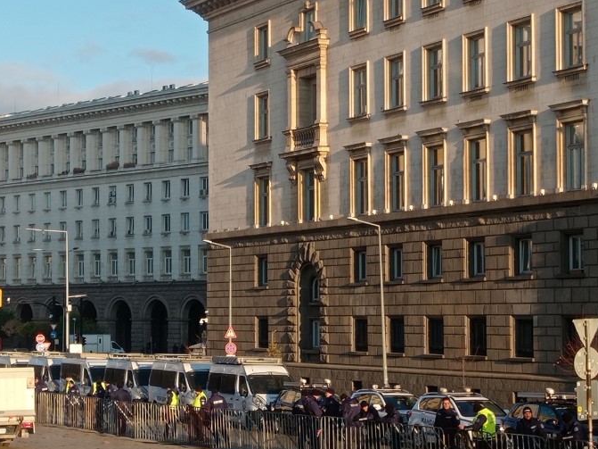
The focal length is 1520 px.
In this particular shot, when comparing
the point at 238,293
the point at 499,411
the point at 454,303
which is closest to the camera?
the point at 499,411

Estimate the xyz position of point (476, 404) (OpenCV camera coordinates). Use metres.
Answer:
(4.50, 4.57, 38.76)

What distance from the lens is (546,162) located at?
171 feet

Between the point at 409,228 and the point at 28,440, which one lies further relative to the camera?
the point at 409,228

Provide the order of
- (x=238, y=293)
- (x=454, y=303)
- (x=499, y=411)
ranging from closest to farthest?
(x=499, y=411)
(x=454, y=303)
(x=238, y=293)

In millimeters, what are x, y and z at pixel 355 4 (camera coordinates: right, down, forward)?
(2316, -9091, 63061)

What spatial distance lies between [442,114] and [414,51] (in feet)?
10.7

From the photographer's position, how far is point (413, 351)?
58.6 meters

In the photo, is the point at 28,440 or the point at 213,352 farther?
the point at 213,352

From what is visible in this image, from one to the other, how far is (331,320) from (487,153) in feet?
39.1

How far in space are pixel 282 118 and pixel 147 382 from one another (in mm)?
14720

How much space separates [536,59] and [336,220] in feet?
42.7

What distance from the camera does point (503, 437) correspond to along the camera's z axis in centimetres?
2988

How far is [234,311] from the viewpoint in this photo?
70.2m

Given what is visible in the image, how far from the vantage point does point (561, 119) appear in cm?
5150

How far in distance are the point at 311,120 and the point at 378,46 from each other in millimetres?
5506

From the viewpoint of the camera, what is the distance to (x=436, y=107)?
57776 mm

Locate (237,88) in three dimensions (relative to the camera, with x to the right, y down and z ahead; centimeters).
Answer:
(-284, -626, 7036)

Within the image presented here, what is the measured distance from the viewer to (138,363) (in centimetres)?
5893

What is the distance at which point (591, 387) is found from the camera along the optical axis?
82.8ft

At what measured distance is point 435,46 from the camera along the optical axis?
191 feet

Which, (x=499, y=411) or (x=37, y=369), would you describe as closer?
(x=499, y=411)

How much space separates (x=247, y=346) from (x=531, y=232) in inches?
800
